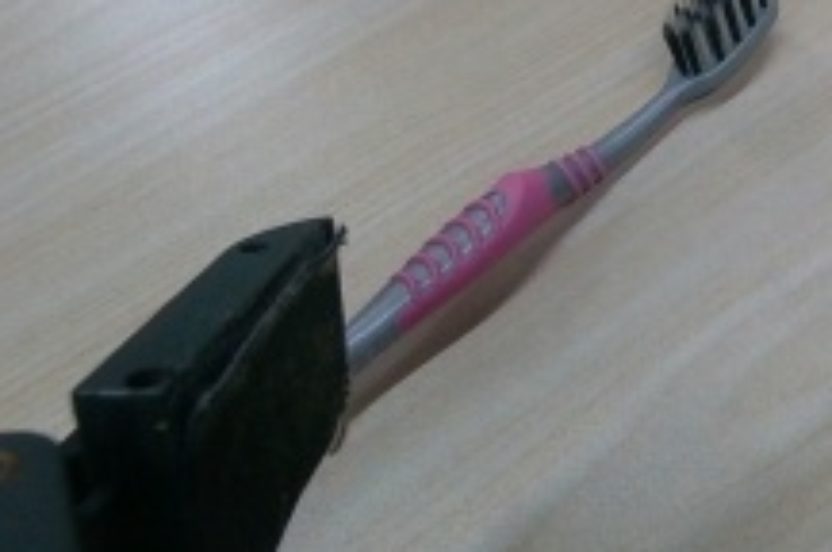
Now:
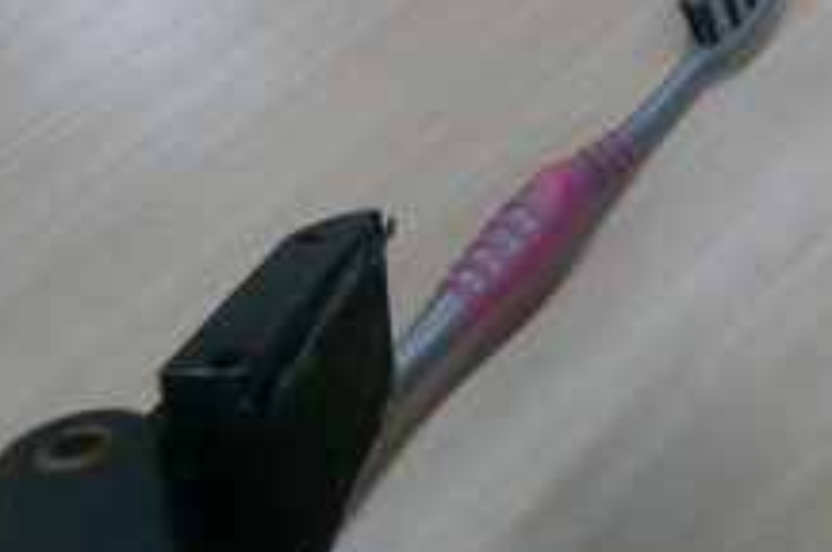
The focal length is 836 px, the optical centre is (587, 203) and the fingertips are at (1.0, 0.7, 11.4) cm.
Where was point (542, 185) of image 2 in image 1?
[505, 192]
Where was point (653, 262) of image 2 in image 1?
[608, 280]
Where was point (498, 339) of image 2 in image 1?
[446, 339]
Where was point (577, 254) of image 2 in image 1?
[535, 265]
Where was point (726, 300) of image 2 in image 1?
[678, 324]
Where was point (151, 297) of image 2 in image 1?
[114, 268]
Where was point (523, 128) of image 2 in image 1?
[499, 141]
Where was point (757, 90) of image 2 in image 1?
[735, 123]
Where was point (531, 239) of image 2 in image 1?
[485, 242]
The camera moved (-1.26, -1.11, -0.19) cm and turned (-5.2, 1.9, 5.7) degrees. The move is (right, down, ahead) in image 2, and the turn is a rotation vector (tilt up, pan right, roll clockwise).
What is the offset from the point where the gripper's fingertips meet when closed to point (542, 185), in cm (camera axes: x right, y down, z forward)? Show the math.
In image 1: (505, 192)
Lens distortion: small
Without the rotation = (505, 192) rotated by (5.2, -1.9, -5.7) degrees = (472, 125)
Shift in x = 472 − 542 = -70 px
Pixels from centre = 472 − 587 = -115 px
Depth = (focal length × move right − pixels from centre × move ahead) / shift = (836 × (-1.26) − (-115) × (-0.19)) / (-70) = (-1053.36 − 21.85) / (-70) = -1075.21 / (-70) = 15.4 cm
Right of the camera = (x − centre x) × depth / focal length = (542 − 587) × 15.4 / 836 = -0.8 cm
Down from the camera = (y − centre y) × depth / focal length = (185 − 203) × 15.4 / 836 = -0.3 cm
From the fingertips = (right, down, depth) − fingertips = (-0.8, -0.3, 15.4) − (1.0, 0.7, 11.4) = (-1.8, -1.0, 4.0) cm
Between the fingers? no
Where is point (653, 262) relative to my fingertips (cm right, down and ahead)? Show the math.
In image 1: (608, 280)
Lens distortion: small
Without the rotation = (608, 280) rotated by (5.2, -1.9, -5.7) degrees = (584, 203)
Shift in x = 584 − 653 = -69 px
Pixels from centre = 584 − 587 = -3 px
Depth = (focal length × move right − pixels from centre × move ahead) / shift = (836 × (-1.26) − (-3) × (-0.19)) / (-69) = (-1053.36 − 0.57) / (-69) = -1053.93 / (-69) = 15.3 cm
Right of the camera = (x − centre x) × depth / focal length = (653 − 587) × 15.3 / 836 = 1.2 cm
Down from the camera = (y − centre y) × depth / focal length = (262 − 203) × 15.3 / 836 = 1.1 cm
From the fingertips = (right, down, depth) − fingertips = (1.2, 1.1, 15.3) − (1.0, 0.7, 11.4) = (0.2, 0.4, 3.9) cm
Between the fingers? no
